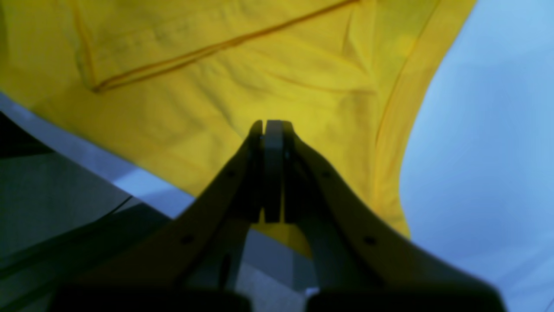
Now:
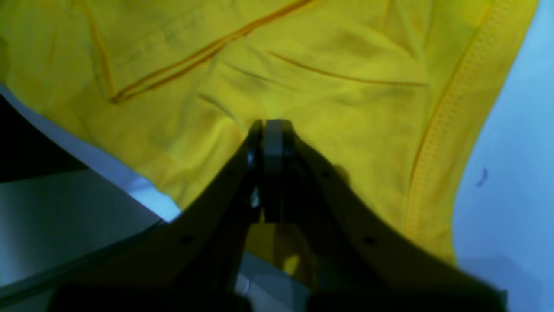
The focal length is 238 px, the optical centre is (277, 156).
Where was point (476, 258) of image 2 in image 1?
hidden
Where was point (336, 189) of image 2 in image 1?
on the gripper
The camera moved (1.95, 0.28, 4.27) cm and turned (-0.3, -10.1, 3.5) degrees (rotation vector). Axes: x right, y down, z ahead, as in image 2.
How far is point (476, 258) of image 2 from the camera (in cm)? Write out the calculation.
Match in image 1: hidden, so can't triangulate
Depth by eye ≈ 11.5 cm
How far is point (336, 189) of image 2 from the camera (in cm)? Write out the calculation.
Match in image 1: it moves with the camera, so can't triangulate
Depth by eye ≈ 7.5 cm
